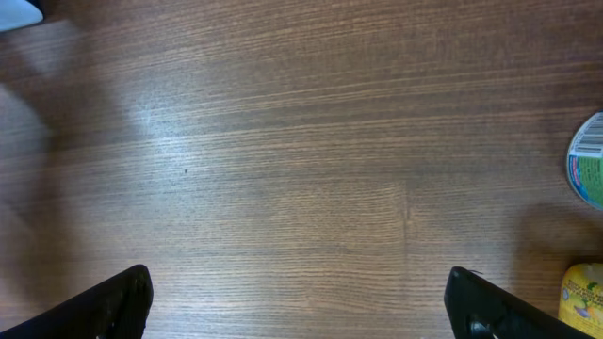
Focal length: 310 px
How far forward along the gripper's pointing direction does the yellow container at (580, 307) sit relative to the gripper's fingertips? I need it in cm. 5.9 cm along the approach axis.
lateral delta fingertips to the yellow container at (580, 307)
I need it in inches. 6.5 in to the right to line up with the yellow container at (580, 307).
